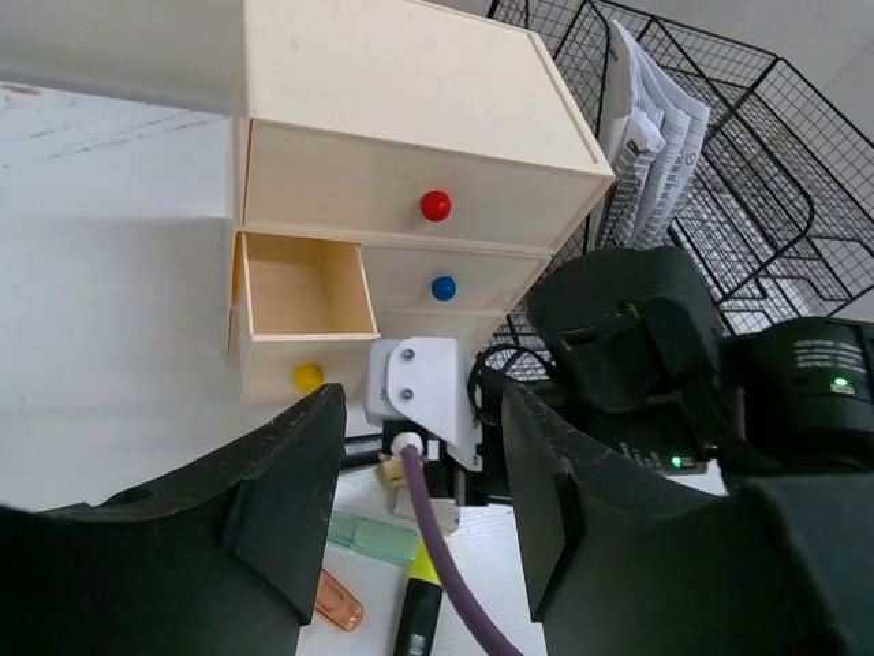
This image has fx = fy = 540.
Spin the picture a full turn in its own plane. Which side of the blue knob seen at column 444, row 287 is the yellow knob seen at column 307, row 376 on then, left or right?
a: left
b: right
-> a
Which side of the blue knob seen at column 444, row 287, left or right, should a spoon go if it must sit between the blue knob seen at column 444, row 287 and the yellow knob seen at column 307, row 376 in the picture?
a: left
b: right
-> a
